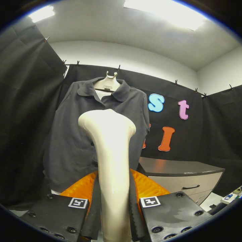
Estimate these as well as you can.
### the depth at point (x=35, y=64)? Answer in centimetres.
65.3

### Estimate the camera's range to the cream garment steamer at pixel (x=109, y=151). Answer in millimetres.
117

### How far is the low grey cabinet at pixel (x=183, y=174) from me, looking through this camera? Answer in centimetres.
37.6

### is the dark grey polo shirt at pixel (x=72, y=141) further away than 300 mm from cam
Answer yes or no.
Yes.

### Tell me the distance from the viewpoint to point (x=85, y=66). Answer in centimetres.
139.9

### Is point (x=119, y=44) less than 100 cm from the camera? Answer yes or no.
No.

